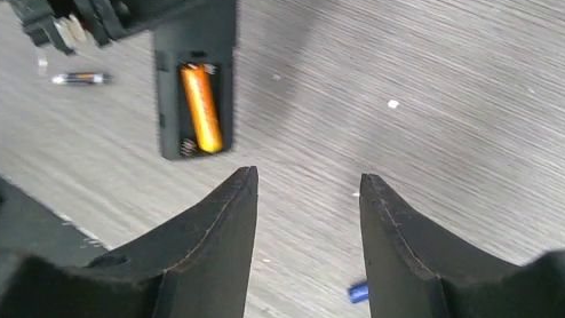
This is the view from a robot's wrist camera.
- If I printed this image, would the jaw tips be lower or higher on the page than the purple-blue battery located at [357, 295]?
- higher
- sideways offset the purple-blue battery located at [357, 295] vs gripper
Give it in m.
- right by 0.029 meters
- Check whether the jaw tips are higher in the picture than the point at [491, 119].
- no
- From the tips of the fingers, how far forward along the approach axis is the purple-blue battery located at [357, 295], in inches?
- 0.7 inches
